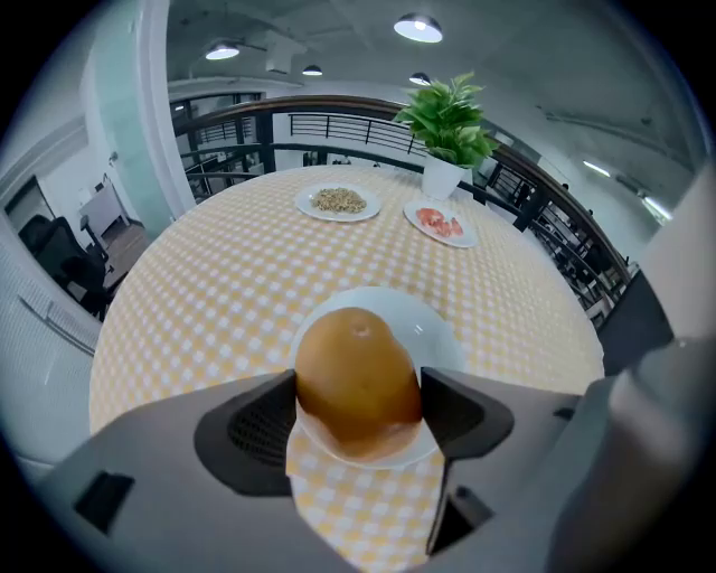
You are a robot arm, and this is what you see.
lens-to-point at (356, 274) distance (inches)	8
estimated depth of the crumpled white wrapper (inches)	Not visible.
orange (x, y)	(356, 376)
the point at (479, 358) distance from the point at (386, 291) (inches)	5
